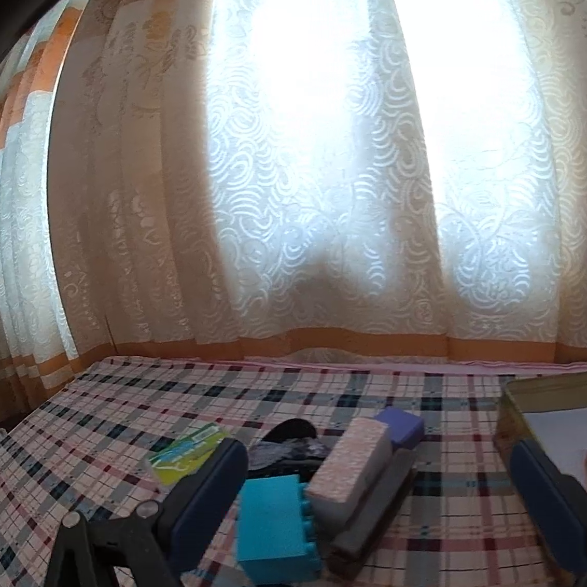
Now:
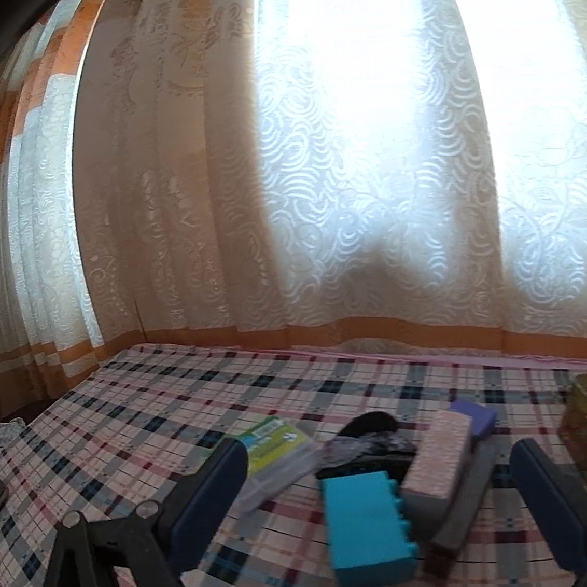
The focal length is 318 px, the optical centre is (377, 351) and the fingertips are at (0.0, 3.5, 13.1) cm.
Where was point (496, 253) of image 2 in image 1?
[434, 260]
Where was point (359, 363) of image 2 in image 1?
[304, 373]
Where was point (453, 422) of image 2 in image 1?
[368, 430]
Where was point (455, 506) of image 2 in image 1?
[362, 510]
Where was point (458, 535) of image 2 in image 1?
[358, 539]
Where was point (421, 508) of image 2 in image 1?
[323, 510]
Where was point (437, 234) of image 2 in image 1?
[374, 244]
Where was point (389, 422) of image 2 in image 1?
[308, 429]
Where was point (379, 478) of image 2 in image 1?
[291, 481]
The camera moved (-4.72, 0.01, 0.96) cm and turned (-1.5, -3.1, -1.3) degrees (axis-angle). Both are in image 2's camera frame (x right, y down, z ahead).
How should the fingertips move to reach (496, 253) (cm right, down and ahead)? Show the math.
In image 1: (434, 260)
Lens distortion: too large to triangulate
Estimated depth ~ 31.9 cm
Right of the camera ~ 13.0 cm
Down from the camera ~ -10.7 cm
From the fingertips = (right, down, depth) - fingertips = (13.0, -10.7, 31.9) - (0.0, 3.5, 13.1) = (13.0, -14.2, 18.8) cm
Would closing now pinch that exact spot? no
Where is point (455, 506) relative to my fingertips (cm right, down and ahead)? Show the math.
In image 1: (362, 510)
Lens distortion: too large to triangulate
Estimated depth ~ 16.2 cm
Right of the camera ~ 4.4 cm
Down from the camera ~ 8.9 cm
From the fingertips = (right, down, depth) - fingertips = (4.4, 8.9, 16.2) - (0.0, 3.5, 13.1) = (4.4, 5.4, 3.1) cm
Would closing now pinch that exact spot? no
